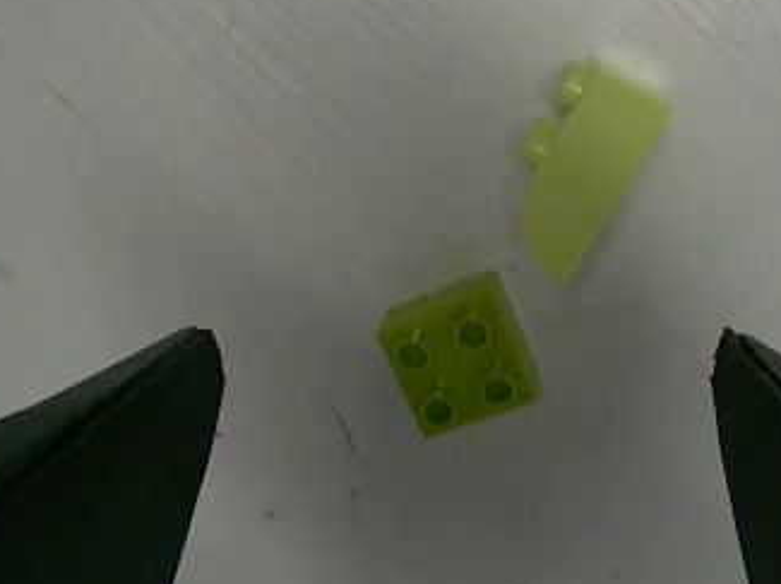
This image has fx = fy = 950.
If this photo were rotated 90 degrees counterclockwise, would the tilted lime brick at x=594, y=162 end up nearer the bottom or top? top
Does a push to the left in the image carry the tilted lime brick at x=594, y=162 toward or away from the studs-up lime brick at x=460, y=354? toward
